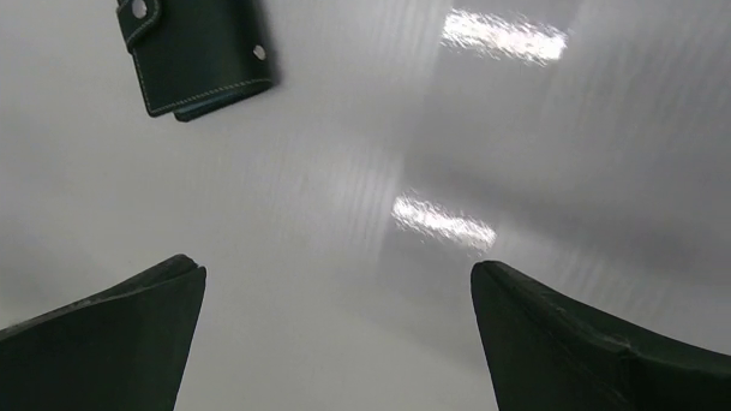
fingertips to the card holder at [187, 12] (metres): 0.147
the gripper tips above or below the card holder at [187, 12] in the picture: below
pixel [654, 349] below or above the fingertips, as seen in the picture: below
